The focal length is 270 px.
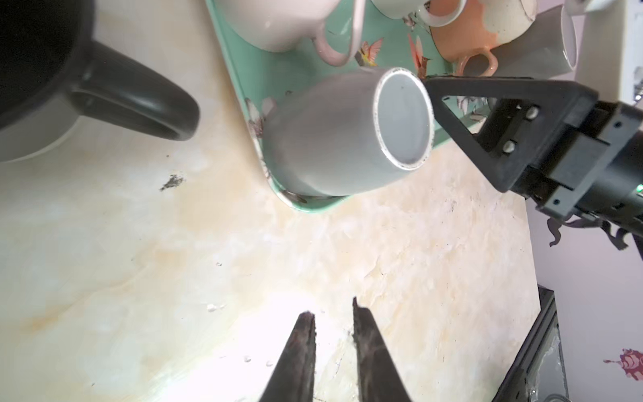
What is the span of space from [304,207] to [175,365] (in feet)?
0.399

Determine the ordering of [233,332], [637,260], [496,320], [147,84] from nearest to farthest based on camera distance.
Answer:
[147,84]
[233,332]
[496,320]
[637,260]

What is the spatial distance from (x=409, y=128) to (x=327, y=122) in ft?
0.152

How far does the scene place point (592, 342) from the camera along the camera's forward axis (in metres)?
0.566

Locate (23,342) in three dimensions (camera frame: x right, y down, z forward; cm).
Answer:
(-14.2, 6.2, 14.3)

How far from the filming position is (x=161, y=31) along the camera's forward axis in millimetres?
166

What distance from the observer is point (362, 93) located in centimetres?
13.0

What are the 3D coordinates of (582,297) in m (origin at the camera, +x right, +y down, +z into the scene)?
(0.544, 0.187, 0.556)

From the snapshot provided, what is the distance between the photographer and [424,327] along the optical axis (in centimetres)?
32.6

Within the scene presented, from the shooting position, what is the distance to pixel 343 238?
9.98 inches

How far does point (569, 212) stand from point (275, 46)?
0.215 metres

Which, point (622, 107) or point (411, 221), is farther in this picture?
point (411, 221)

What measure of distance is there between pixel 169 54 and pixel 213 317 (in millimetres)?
163

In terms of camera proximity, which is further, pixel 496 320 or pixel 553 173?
pixel 496 320

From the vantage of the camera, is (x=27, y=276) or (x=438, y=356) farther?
(x=438, y=356)

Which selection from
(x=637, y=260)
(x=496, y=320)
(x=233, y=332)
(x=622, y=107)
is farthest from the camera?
(x=637, y=260)

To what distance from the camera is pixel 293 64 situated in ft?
0.707

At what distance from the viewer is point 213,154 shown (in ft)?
0.612

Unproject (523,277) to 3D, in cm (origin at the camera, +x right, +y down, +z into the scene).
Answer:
(37.8, 13.1, 50.0)

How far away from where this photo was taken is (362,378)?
7.9 centimetres

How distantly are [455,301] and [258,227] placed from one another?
0.295 metres

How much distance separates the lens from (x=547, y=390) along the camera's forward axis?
0.531 metres

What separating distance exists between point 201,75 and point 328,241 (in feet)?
0.514
